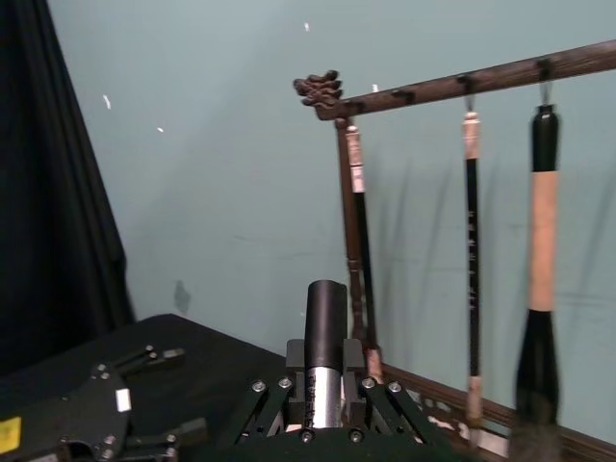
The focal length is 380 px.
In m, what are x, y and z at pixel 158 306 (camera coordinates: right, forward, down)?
(-0.336, 0.839, 0.165)

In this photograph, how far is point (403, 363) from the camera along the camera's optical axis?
461mm

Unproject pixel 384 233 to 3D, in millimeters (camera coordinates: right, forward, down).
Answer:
(89, 448, 1)

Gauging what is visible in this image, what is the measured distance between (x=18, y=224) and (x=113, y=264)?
0.192 m

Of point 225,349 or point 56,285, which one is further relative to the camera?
point 56,285

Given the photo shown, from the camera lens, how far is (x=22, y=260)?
0.763m

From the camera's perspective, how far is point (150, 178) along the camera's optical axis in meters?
0.727

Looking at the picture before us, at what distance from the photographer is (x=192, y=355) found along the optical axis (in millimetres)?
585

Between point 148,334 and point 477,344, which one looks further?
point 148,334

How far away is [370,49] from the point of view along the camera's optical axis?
396 mm

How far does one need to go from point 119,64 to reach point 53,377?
55.1 centimetres

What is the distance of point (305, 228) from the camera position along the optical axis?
516mm

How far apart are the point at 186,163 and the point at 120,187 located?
26.2 cm

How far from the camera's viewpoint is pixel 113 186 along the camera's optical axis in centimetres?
83.4

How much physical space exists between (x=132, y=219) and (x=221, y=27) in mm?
471

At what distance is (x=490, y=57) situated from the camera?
32.9cm

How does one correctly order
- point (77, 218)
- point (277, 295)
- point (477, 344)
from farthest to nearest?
point (77, 218) > point (277, 295) > point (477, 344)

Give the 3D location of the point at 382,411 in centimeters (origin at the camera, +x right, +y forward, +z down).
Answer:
(2.6, 13.3, 6.3)

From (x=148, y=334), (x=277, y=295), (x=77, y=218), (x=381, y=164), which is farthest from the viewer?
(x=77, y=218)

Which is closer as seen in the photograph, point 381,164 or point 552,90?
point 552,90

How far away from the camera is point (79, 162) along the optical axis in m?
0.789

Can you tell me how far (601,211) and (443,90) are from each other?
0.182 metres

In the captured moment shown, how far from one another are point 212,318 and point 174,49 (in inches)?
18.31
